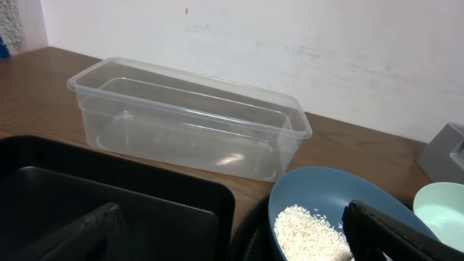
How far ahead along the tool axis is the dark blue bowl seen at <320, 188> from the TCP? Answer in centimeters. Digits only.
19.2

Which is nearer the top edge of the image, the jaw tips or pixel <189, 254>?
the jaw tips

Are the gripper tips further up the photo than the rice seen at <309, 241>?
yep

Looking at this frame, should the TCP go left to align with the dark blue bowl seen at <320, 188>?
nope

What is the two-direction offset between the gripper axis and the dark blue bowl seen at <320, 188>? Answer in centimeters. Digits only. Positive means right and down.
[12.2, 14.6]

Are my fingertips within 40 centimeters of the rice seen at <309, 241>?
yep

